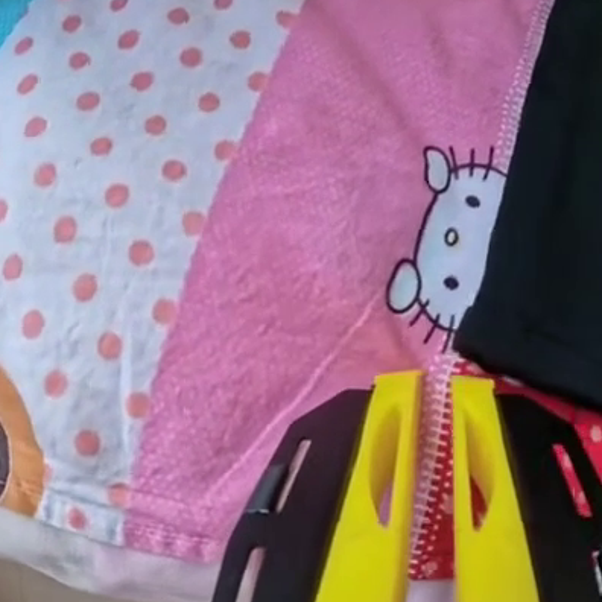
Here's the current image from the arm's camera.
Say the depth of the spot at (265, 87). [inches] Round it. 14 in
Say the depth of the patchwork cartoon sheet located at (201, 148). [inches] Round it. 13 in
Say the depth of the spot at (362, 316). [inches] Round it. 14 in
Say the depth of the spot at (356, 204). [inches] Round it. 14 in
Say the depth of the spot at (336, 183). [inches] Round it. 14 in
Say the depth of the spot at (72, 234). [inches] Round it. 12 in
